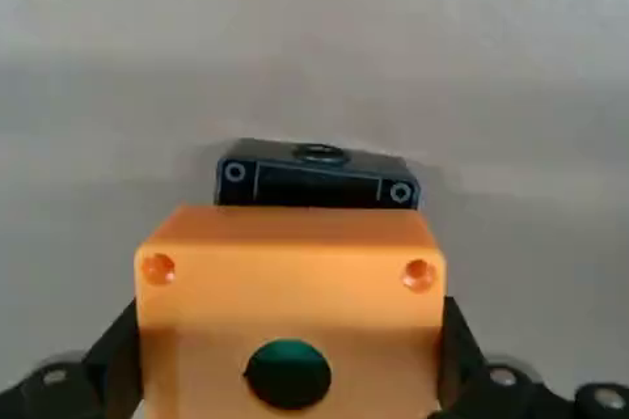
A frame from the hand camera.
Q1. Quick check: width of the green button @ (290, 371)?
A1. 20 mm

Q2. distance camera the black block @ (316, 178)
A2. 173 mm

